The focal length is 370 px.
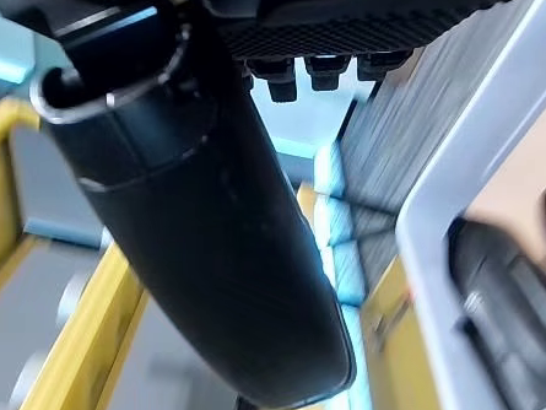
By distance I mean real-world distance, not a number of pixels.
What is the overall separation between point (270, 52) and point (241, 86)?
16 mm

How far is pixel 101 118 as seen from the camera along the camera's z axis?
0.05 metres

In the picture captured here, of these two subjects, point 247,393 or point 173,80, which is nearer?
point 173,80

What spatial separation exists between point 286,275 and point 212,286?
0.01 metres

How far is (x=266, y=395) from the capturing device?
79 mm

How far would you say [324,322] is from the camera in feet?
0.24

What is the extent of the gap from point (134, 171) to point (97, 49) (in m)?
0.02

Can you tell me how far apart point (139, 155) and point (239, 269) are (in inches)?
0.94

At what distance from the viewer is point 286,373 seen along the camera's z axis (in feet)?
0.25

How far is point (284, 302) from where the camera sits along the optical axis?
0.07m

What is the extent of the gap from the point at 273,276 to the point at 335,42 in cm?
4.4

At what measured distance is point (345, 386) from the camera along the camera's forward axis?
0.274 feet

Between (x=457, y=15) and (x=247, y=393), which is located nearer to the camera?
(x=457, y=15)

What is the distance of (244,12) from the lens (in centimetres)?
5.4

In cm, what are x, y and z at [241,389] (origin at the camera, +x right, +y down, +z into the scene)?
(-0.7, 3.8, 8.0)

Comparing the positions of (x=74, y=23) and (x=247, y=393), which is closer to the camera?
(x=74, y=23)

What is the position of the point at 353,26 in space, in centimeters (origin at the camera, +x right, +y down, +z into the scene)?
(1.3, -3.0, 6.0)

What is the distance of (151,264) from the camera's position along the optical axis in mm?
62

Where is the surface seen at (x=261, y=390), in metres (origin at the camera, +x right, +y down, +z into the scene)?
(-0.002, 0.038, 0.078)

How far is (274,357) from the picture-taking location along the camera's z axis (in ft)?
0.24

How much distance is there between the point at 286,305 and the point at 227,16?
1.92 inches
